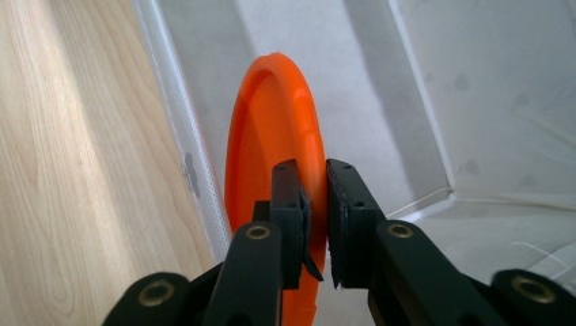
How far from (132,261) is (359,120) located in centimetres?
27.0

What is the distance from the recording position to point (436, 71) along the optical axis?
328mm

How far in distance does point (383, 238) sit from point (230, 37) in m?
0.296

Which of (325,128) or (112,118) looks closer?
(112,118)

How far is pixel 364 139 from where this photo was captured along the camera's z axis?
13.04 inches

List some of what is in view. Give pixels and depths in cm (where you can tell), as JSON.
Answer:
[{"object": "counter", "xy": [74, 169], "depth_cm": 26.7}, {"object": "disc", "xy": [272, 151]}]

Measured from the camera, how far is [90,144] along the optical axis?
271 millimetres

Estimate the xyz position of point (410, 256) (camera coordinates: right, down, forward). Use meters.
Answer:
(0.026, 0.019, 0.061)

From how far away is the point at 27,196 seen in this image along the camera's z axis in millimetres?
257

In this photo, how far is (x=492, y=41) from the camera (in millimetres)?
266

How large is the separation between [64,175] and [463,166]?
0.405 metres

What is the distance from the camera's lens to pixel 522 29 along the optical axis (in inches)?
9.49

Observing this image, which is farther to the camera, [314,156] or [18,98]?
[18,98]

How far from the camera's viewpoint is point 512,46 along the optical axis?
0.251 meters

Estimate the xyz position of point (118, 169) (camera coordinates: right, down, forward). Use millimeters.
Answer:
(-158, 6, 275)

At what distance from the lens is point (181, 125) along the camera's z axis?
110 mm

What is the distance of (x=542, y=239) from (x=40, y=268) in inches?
16.78

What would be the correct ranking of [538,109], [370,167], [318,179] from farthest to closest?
1. [370,167]
2. [538,109]
3. [318,179]
